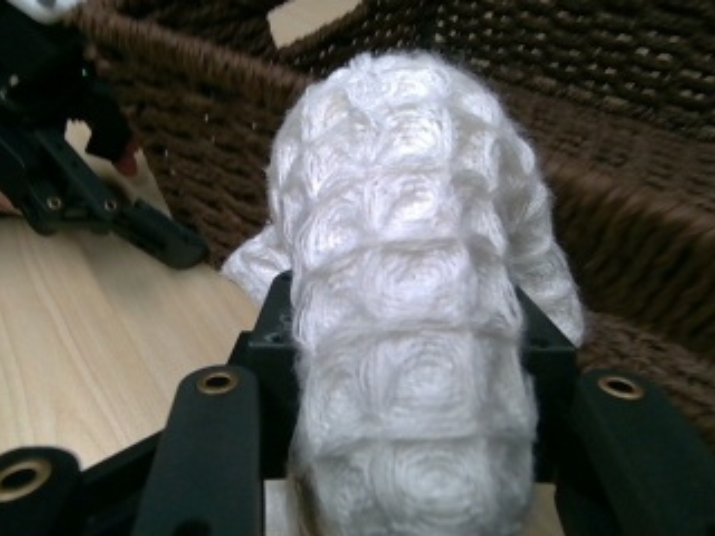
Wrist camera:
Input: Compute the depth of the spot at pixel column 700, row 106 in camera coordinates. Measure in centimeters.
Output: about 30 cm
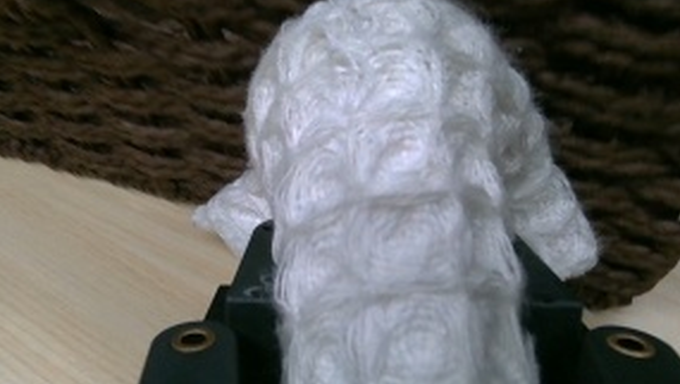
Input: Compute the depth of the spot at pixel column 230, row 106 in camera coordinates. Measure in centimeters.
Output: about 12 cm
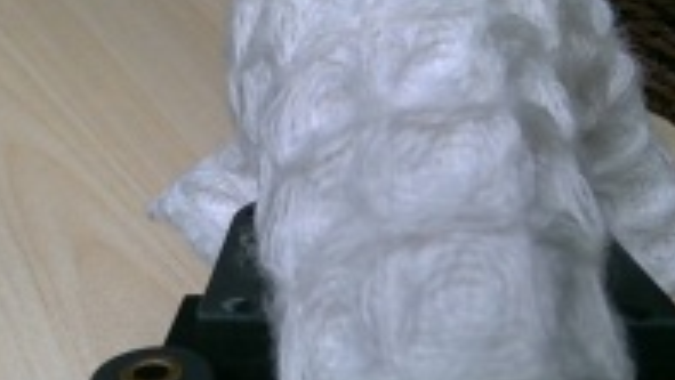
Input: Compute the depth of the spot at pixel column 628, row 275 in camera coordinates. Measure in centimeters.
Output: about 8 cm
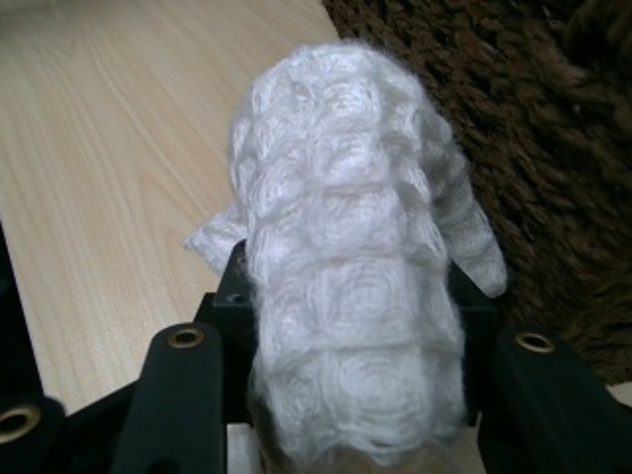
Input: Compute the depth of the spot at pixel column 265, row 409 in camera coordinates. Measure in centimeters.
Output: about 7 cm
